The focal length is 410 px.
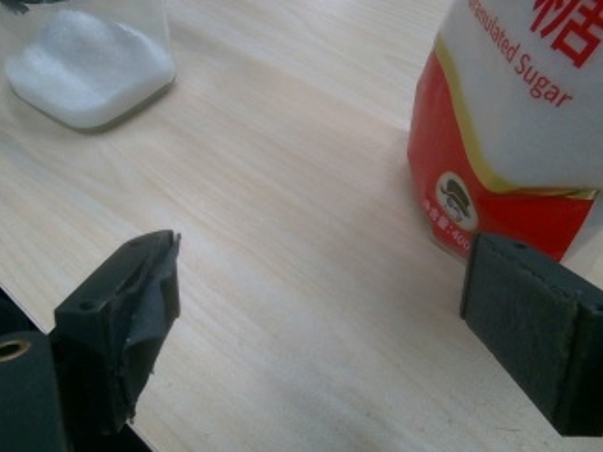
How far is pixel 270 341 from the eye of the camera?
15.4 centimetres

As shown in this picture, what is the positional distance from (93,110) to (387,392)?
7.39 inches

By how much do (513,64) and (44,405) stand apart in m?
0.13

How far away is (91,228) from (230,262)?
66 mm

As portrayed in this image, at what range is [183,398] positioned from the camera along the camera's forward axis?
139 millimetres

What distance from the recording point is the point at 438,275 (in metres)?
0.18

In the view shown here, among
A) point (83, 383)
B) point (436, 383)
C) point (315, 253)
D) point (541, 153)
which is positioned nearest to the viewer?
point (83, 383)

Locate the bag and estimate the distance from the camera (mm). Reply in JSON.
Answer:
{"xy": [543, 113], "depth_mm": 109}

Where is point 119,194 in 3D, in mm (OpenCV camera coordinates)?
(-87, -15, 190)

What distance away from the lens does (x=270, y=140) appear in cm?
21.9

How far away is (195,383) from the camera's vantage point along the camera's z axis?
14.3cm

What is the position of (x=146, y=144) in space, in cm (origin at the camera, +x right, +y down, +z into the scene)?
(-8.2, -4.3, 21.1)

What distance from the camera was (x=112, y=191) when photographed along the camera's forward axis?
192 mm

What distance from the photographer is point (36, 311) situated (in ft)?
0.50

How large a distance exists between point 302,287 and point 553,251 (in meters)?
0.09

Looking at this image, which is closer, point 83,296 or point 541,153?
point 83,296

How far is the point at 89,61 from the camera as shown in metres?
0.20

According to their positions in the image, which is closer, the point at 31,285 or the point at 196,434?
the point at 196,434
